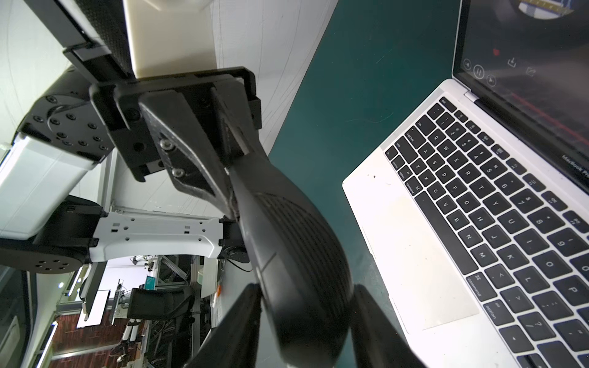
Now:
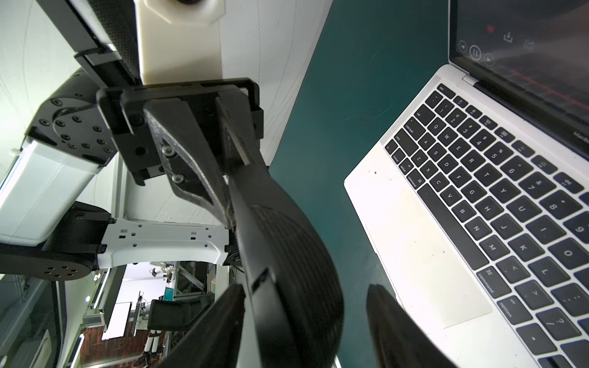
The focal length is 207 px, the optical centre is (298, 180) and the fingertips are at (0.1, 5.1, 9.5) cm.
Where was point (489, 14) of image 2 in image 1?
[497, 39]
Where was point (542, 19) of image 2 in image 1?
[544, 50]
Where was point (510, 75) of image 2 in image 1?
[507, 95]
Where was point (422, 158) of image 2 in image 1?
[421, 166]
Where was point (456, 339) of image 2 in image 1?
[444, 336]
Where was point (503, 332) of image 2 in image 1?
[487, 332]
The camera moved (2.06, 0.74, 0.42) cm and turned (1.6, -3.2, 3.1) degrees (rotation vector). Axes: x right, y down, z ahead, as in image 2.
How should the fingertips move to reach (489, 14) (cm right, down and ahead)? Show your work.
Same point in image 1: (497, 39)
Lens distortion: small
Corrected for the turn = (497, 39) rotated by (-1.6, 3.2, -3.1) degrees = (508, 29)
Parallax in x = 508 - 489 = 19 px
Pixels from centre = 508 - 298 = 210 px
Depth = (focal length * move right - pixels from centre * move ahead) / parallax = (207 * 2.06 - 210 * 0.42) / 19 = (426.42 - 88.2) / 19 = 338.22 / 19 = 17.8 cm
Right of the camera ≈ 16.5 cm
Down from the camera ≈ -13.4 cm
Offset = (right, down, depth) - fingertips = (16.5, -13.4, 17.8) - (0.1, 5.1, 9.5) = (16.4, -18.5, 8.3) cm
Between the fingers? no
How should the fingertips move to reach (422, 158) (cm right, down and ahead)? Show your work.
Same point in image 1: (421, 166)
Lens distortion: small
Corrected for the turn = (421, 166) rotated by (-1.6, 3.2, -3.1) degrees = (436, 164)
Parallax in x = 436 - 422 = 14 px
Pixels from centre = 436 - 298 = 138 px
Depth = (focal length * move right - pixels from centre * move ahead) / parallax = (207 * 2.06 - 138 * 0.42) / 14 = (426.42 - 57.96) / 14 = 368.46 / 14 = 26.3 cm
Right of the camera ≈ 15.8 cm
Down from the camera ≈ -2.6 cm
Offset = (right, down, depth) - fingertips = (15.8, -2.6, 26.3) - (0.1, 5.1, 9.5) = (15.7, -7.7, 16.8) cm
Between the fingers? no
